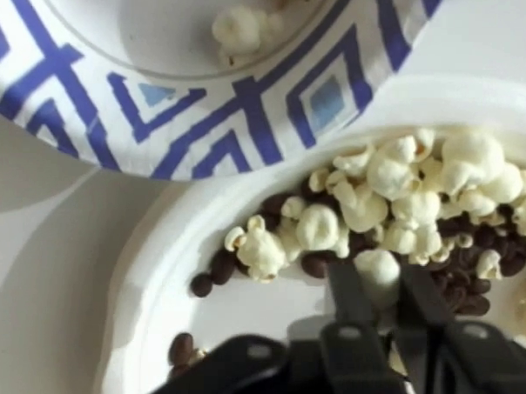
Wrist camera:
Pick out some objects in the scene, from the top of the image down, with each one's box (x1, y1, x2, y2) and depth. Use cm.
dark brown bean: [209, 249, 237, 285], 21.9 cm
dark brown bean: [300, 252, 327, 279], 21.9 cm
dark brown bean: [190, 273, 213, 297], 22.2 cm
dark brown bean: [168, 332, 194, 366], 23.2 cm

